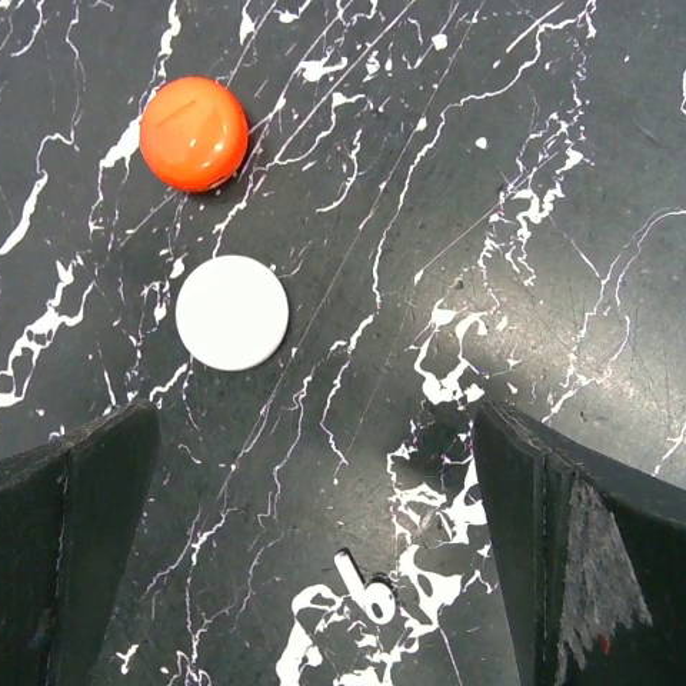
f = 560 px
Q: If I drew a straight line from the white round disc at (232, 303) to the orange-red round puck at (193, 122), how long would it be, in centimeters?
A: 8.0
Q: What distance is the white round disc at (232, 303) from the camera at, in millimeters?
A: 239
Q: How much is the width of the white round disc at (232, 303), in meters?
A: 0.050
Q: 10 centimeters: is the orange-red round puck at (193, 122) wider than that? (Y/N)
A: N.
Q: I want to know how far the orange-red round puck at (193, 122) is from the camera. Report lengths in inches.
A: 9.4
